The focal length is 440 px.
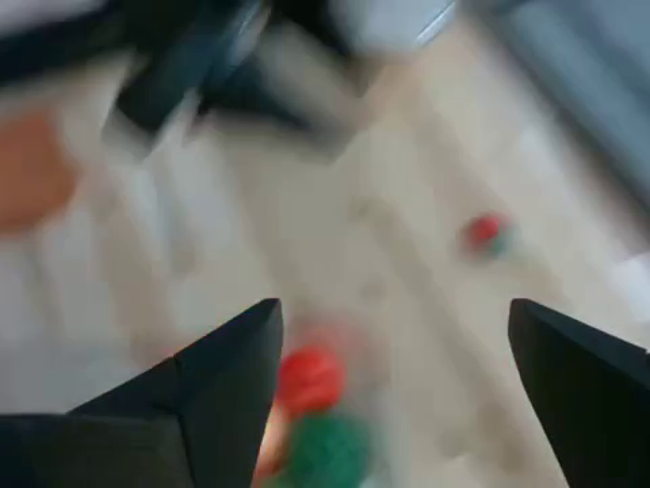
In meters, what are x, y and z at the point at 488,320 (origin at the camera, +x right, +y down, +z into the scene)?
(0.144, 0.067, 0.377)

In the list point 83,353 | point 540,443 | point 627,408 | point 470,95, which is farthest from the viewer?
point 470,95

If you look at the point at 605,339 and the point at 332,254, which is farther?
the point at 332,254

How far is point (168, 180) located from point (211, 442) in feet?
1.347

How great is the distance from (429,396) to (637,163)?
1.054 feet

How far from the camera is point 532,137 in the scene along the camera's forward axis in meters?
0.447

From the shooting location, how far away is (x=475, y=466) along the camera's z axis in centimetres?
33.5

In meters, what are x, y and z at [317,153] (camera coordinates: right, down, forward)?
(-0.006, -0.091, 0.450)

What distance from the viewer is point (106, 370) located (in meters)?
0.379

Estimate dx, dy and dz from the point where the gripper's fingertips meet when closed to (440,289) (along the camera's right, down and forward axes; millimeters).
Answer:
(84, 22, 282)

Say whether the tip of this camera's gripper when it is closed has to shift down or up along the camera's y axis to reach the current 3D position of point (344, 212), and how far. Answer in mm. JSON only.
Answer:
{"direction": "up", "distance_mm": 49}

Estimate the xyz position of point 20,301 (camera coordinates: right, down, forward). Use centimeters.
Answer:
(-26.1, 5.0, 40.5)

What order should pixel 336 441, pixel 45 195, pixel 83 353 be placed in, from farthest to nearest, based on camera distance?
pixel 45 195
pixel 83 353
pixel 336 441

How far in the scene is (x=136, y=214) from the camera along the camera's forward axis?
1.419 ft

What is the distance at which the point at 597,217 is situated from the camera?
1.339ft

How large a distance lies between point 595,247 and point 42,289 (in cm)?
50.4

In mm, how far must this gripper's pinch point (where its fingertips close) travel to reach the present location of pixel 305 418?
230

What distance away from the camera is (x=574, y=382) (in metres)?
0.077

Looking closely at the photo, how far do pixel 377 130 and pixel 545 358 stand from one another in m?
0.397

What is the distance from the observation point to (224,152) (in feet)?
1.494

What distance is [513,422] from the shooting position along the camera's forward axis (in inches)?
13.59

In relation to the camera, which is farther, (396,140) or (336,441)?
(396,140)

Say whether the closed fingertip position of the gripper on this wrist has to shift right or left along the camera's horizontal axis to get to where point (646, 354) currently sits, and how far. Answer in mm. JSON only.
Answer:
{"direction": "right", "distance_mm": 35}

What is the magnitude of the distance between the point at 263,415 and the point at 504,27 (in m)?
0.555

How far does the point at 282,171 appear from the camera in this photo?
17.49 inches

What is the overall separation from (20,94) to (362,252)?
1.291 feet
